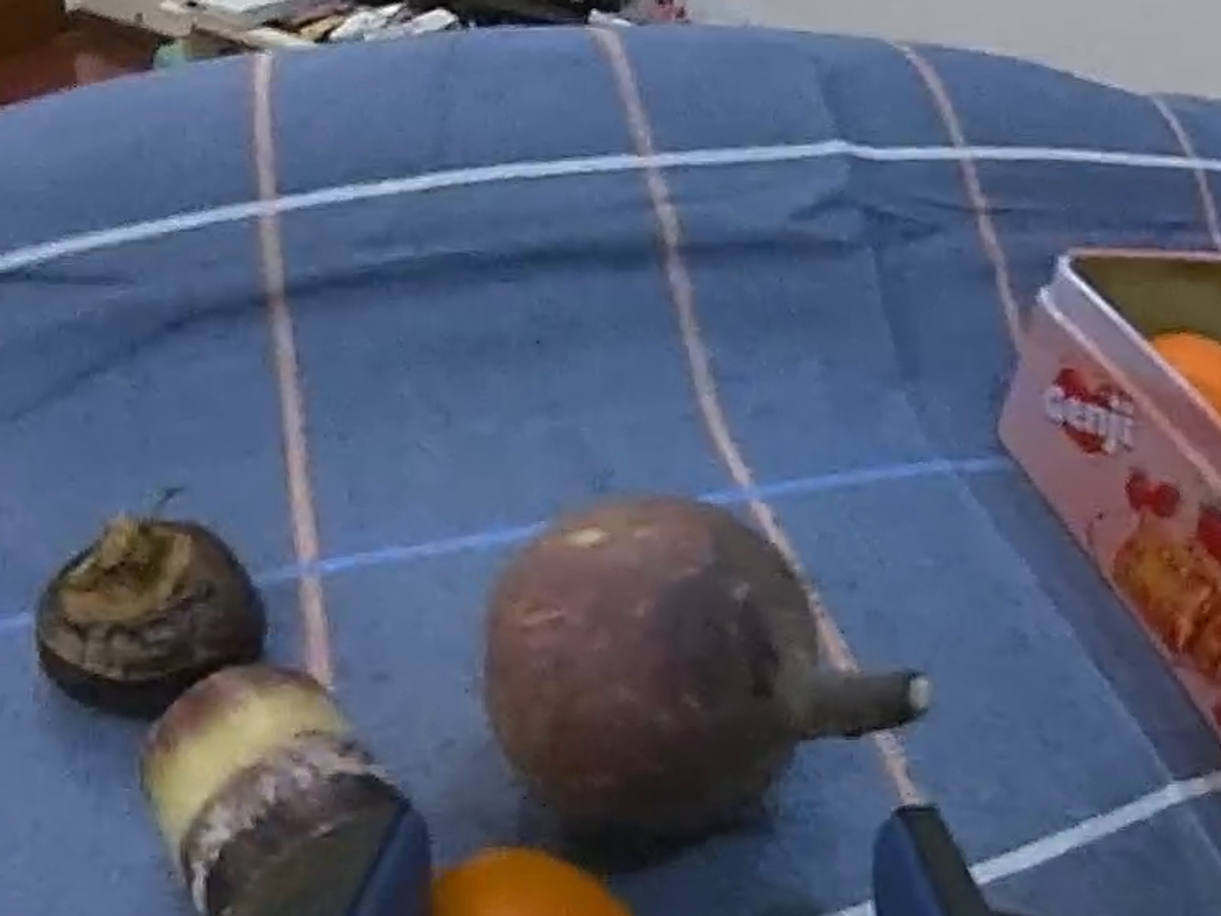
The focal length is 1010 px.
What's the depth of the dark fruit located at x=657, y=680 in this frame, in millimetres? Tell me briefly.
Somewhere near 124 millimetres.
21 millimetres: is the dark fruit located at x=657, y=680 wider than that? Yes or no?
Yes
